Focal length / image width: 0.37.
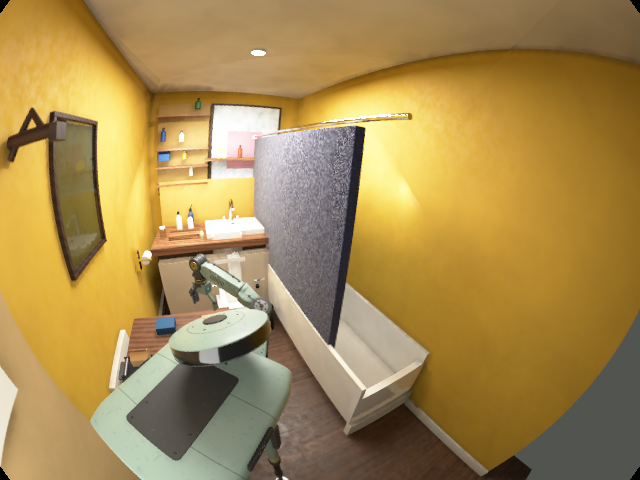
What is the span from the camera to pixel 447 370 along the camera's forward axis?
1.235 metres

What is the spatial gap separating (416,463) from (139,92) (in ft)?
12.410

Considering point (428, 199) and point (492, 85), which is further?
point (428, 199)

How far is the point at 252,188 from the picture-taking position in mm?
2714

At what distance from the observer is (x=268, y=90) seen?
2.356 meters

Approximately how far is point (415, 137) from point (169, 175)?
2.546m

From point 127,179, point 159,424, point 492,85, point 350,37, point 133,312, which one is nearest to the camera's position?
point 159,424

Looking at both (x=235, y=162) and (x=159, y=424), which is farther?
(x=235, y=162)

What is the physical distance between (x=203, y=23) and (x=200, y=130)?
168.0 centimetres

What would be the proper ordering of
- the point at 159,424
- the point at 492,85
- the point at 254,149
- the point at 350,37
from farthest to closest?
1. the point at 254,149
2. the point at 350,37
3. the point at 492,85
4. the point at 159,424

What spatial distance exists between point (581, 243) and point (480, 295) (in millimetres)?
625

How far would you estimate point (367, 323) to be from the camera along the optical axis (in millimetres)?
1942

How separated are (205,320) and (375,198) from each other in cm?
154.8

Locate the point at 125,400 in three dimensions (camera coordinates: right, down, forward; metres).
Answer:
(-0.448, 0.370, 0.320)

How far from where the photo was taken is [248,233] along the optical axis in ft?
7.691

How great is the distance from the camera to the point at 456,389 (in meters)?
1.154

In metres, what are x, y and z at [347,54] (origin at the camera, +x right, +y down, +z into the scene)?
(0.190, -1.283, 1.275)

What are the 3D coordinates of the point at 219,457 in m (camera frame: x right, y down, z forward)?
(-0.190, 0.412, 0.282)

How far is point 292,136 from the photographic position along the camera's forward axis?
159.1cm

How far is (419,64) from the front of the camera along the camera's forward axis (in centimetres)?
116.3

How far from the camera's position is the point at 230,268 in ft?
7.312

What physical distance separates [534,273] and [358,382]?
3.548ft
